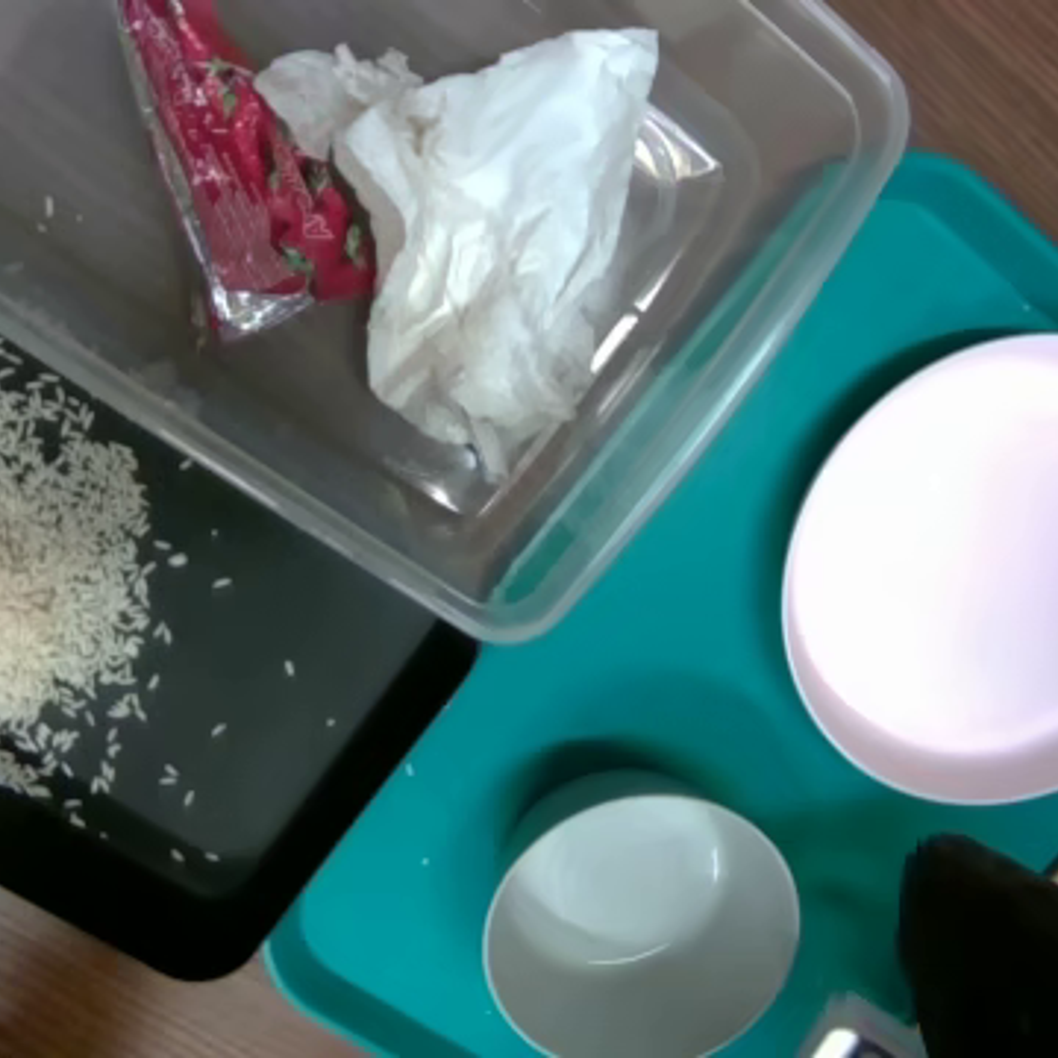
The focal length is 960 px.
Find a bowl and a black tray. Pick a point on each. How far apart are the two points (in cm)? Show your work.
Bowl: at (645, 900), depth ≈ 40.6 cm
Black tray: at (189, 921), depth ≈ 38.6 cm
Difference in the image plane ≈ 18.9 cm
Depth difference = 40.6 - 38.6 = 2.0 cm
Straight-line distance = sqrt(difference in the image plane^2 + depth difference^2) = sqrt(18.9^2 + 2.0^2) = 19.0 cm
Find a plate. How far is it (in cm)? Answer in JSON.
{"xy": [1018, 545], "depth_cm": 38.2}
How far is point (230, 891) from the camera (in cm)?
39.4
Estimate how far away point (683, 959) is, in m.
0.406
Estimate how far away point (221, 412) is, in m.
0.338
